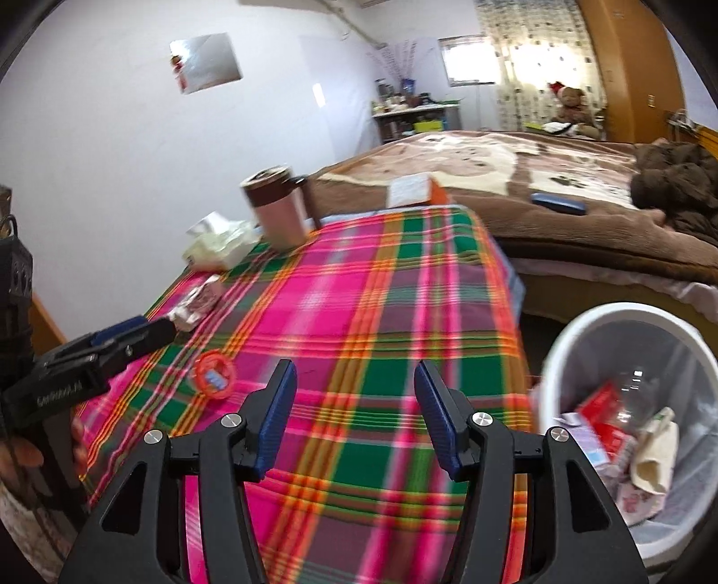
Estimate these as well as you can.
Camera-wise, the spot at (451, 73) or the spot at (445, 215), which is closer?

The spot at (445, 215)

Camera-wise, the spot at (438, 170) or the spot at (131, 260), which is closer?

The spot at (438, 170)

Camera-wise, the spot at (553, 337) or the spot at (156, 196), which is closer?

The spot at (553, 337)

